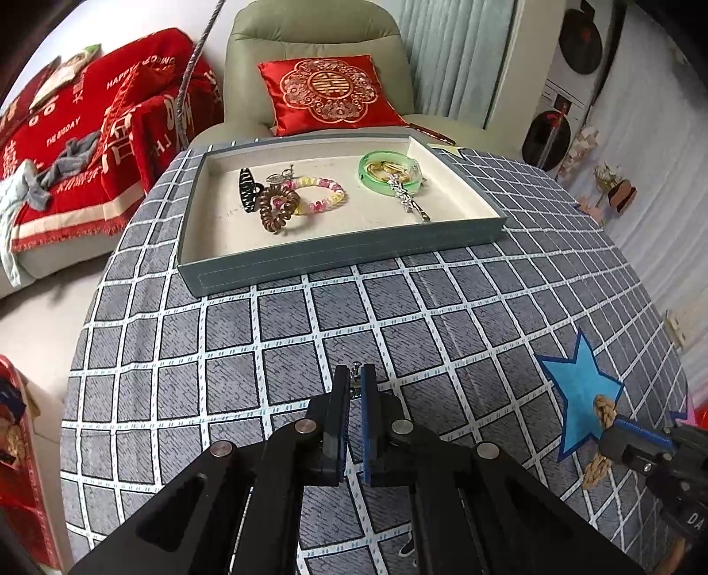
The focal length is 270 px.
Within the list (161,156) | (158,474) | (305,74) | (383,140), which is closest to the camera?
(158,474)

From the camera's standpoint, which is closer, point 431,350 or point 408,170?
point 431,350

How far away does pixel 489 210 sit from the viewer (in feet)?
0.832

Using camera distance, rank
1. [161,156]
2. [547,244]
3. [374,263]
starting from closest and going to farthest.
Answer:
[374,263], [547,244], [161,156]

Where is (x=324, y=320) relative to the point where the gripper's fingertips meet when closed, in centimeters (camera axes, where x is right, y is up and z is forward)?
(-2.2, 2.3, 5.2)

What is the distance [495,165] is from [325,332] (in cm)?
46.2

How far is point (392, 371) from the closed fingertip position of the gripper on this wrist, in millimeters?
42

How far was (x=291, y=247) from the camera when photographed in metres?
0.176

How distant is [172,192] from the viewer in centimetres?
26.8

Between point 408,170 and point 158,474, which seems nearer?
point 158,474

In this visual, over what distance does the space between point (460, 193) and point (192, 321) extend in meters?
0.303

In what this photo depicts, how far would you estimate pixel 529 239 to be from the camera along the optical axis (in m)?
0.279

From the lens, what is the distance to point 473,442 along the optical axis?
0.461 feet

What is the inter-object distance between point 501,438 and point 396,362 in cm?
8.8

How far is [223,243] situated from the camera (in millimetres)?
213

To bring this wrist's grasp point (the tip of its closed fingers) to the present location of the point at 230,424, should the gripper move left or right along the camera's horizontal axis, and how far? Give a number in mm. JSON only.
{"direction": "left", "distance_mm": 72}

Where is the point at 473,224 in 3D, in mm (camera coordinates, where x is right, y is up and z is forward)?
(104, 70, 223)

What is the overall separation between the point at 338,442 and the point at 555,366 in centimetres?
19.9

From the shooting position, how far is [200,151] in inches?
13.28

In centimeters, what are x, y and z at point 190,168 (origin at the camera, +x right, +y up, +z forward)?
(-24.1, 19.4, 30.6)

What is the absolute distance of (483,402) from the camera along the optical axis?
157 millimetres

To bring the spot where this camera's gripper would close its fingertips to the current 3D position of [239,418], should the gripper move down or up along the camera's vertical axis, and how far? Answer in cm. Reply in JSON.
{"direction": "down", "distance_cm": 3.2}

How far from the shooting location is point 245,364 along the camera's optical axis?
157 mm

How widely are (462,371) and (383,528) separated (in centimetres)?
11.1

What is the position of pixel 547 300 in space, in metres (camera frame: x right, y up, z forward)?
(0.187, 0.002, 0.221)

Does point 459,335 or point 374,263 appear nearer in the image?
point 459,335

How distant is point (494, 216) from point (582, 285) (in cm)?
14.6
